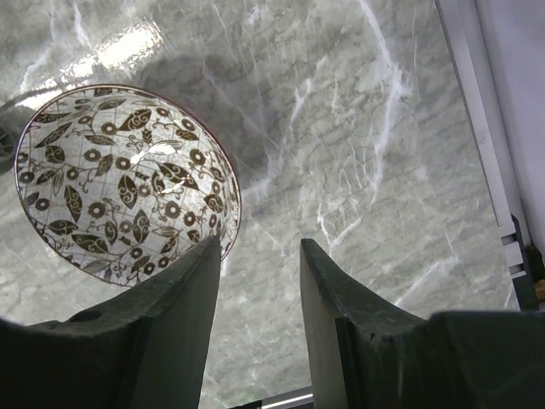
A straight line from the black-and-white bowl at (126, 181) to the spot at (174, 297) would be 0.18m long.
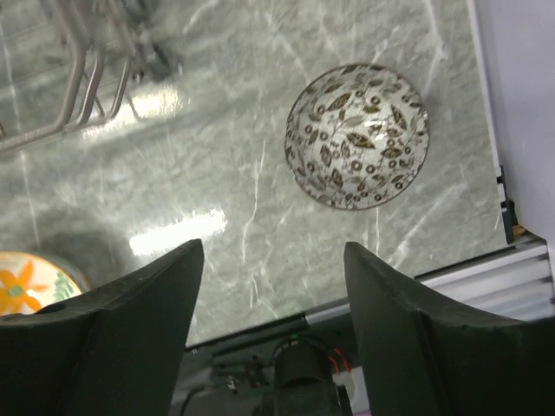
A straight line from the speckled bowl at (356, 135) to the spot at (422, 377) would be 0.28m long.
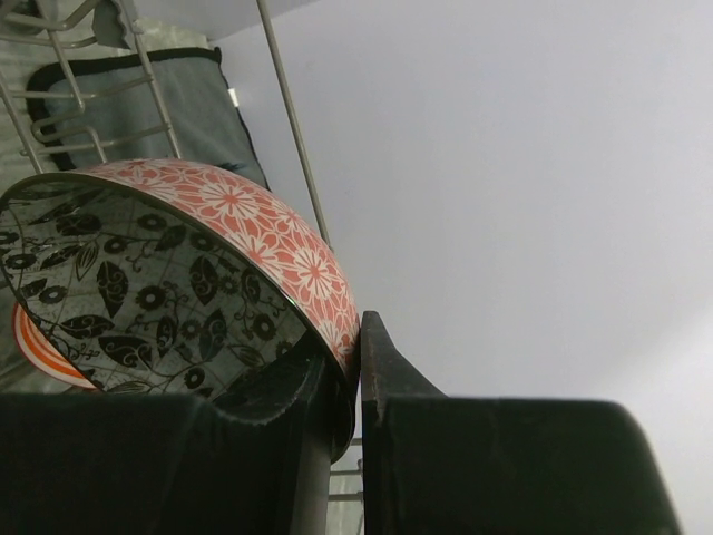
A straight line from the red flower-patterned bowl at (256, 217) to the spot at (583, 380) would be 0.61m long.
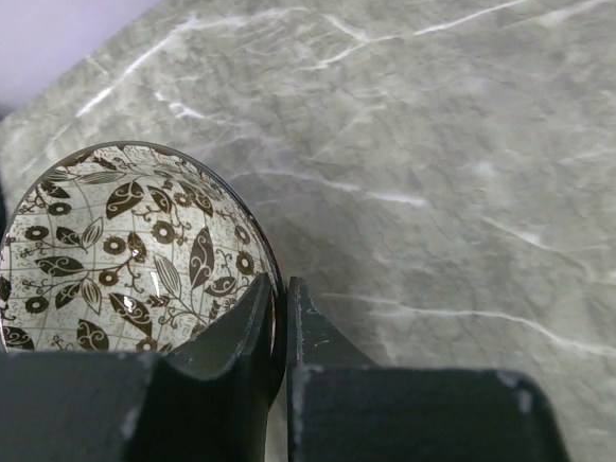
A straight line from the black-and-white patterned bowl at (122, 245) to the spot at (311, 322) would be 0.11m long.
